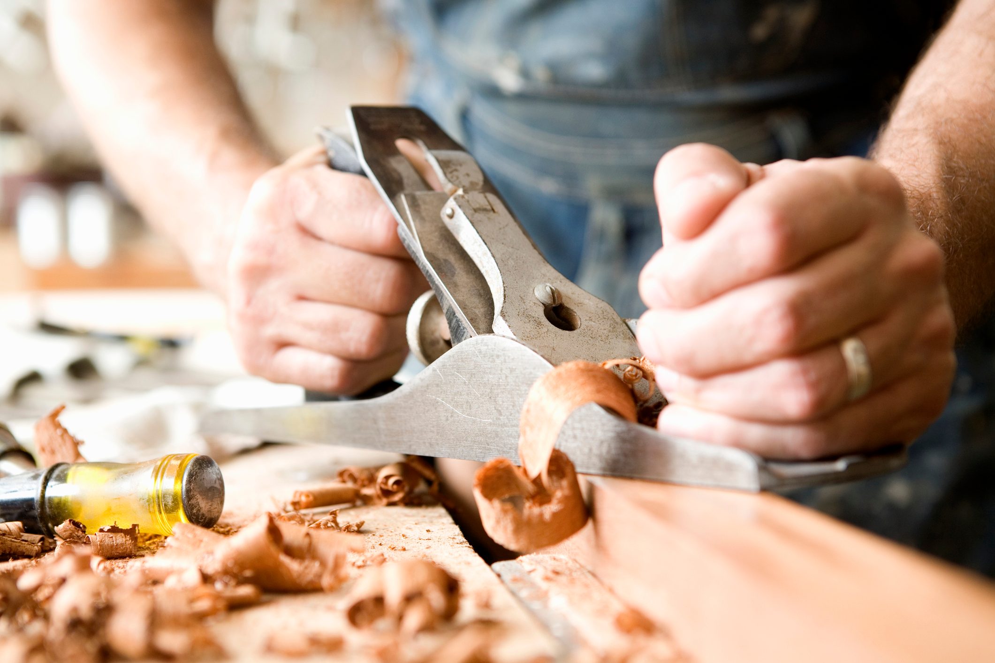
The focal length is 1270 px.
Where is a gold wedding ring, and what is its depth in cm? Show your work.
Location: (856, 368)
Edge pixels: (852, 336), (860, 398)
Apparent size = sqrt((860 - 852)^2 + (398 - 336)^2) = 63 px
Physical size: about 1.8 cm
Depth = focal length * physical size / apparent size = 1270 * 1.8 / 63 = 36.3 cm
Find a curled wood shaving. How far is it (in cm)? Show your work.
Location: (259, 553)
Edge pixels: (145, 558), (360, 550)
Apparent size = sqrt((360 - 145)^2 + (558 - 550)^2) = 215 px
Physical size: about 6.5 cm
Depth = focal length * physical size / apparent size = 1270 * 6.5 / 215 = 38.4 cm
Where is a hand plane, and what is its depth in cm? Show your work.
Location: (499, 335)
Edge pixels: (325, 141), (873, 474)
Apparent size = sqrt((873 - 325)^2 + (474 - 141)^2) = 641 px
Physical size: about 24.6 cm
Depth = focal length * physical size / apparent size = 1270 * 24.6 / 641 = 48.7 cm
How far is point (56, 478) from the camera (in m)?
0.439
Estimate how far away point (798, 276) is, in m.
0.359
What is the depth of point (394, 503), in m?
0.492
